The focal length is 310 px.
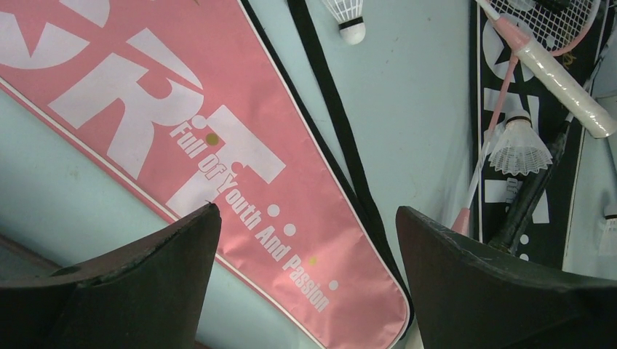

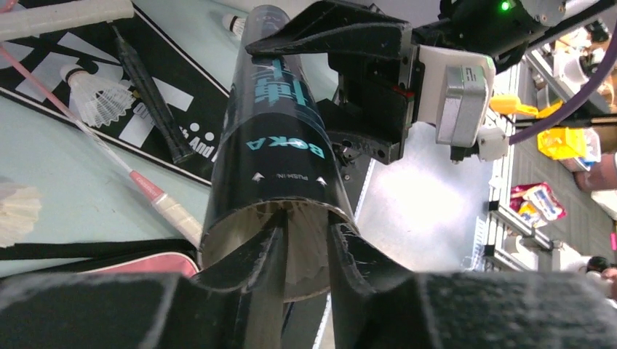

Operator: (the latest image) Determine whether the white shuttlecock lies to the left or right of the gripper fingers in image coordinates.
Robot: left
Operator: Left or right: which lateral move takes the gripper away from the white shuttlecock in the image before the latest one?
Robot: left
